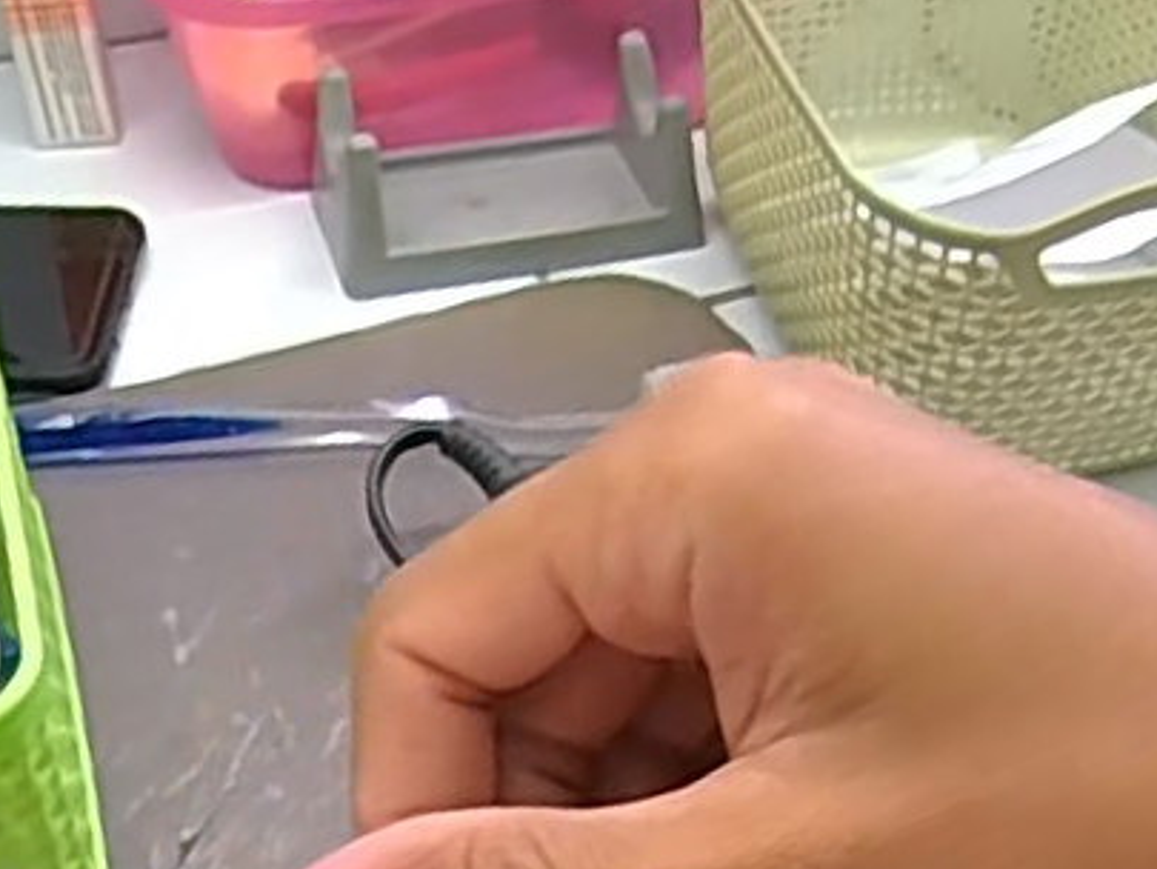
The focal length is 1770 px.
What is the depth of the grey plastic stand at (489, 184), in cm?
47.2
